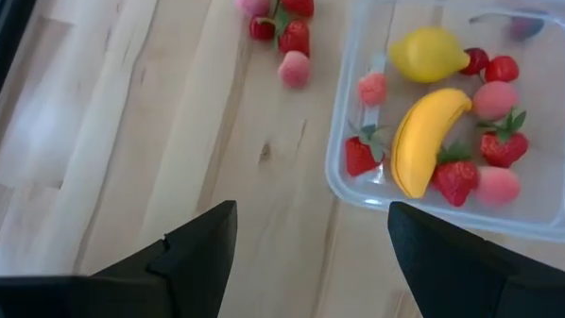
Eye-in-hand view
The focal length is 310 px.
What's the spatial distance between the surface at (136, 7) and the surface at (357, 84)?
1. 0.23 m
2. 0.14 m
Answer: 1
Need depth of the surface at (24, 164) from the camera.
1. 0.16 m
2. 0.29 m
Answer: 2
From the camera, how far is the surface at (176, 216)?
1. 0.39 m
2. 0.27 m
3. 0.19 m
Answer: 2
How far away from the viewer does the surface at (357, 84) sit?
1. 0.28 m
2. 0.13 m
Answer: 1
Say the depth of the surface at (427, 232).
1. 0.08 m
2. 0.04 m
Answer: 1
